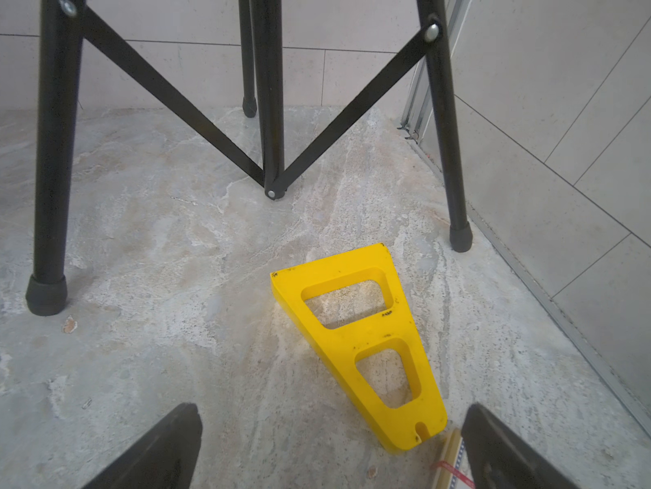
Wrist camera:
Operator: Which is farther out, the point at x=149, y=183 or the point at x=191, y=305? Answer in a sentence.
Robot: Given the point at x=149, y=183 and the point at x=191, y=305, the farther one from the lens is the point at x=149, y=183.
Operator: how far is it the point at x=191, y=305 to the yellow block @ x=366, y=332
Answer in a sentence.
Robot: Measured point to point, the point at x=191, y=305 and the yellow block @ x=366, y=332 are 12.6 centimetres apart.
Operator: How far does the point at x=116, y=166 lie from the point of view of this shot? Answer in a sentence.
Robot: Relative to the camera, the point at x=116, y=166 sits at a depth of 29.4 centimetres.
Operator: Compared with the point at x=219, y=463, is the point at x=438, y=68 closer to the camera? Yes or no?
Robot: No
